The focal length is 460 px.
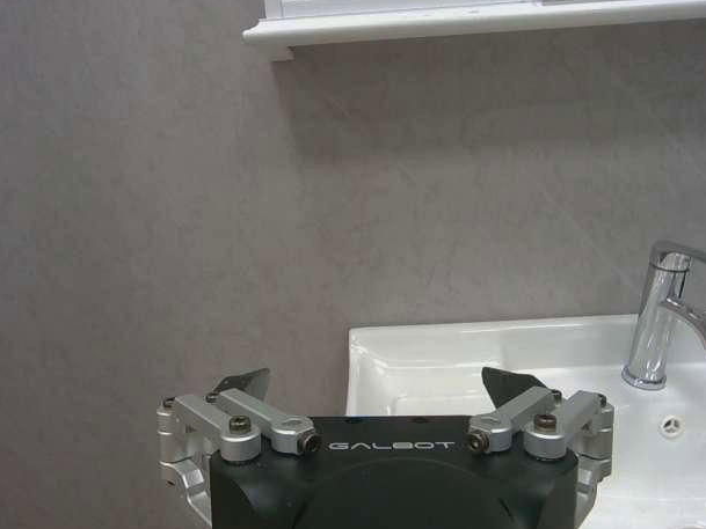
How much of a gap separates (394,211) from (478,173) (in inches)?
4.69

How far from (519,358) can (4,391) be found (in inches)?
31.45

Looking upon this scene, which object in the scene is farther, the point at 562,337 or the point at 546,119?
the point at 562,337

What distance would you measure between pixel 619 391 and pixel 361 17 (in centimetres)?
55.0

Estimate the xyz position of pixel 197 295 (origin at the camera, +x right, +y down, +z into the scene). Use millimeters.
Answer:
(-225, 45, 659)

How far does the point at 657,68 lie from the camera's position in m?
0.556

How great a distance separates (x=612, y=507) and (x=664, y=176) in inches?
16.70

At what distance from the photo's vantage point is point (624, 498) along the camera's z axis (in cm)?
54.9

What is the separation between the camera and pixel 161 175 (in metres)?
0.611

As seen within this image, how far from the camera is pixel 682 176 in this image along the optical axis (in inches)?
23.29

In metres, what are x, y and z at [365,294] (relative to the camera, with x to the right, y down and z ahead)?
(0.018, 0.043, 0.650)

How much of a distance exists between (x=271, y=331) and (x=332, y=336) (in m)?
0.089

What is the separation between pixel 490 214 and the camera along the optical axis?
24.11 inches

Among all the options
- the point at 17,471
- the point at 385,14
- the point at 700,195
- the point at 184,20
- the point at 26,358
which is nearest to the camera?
the point at 385,14

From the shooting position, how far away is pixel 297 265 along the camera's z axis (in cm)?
64.1

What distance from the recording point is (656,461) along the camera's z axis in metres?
0.555

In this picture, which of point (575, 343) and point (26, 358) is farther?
point (26, 358)

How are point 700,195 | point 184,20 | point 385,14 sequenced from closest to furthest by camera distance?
point 385,14, point 184,20, point 700,195

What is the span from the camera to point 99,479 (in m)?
0.763

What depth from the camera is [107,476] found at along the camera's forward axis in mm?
760

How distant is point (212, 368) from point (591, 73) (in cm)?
65.8

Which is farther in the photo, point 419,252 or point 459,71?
point 419,252

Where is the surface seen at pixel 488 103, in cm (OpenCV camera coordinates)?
(17.0, -20.2, 57.2)
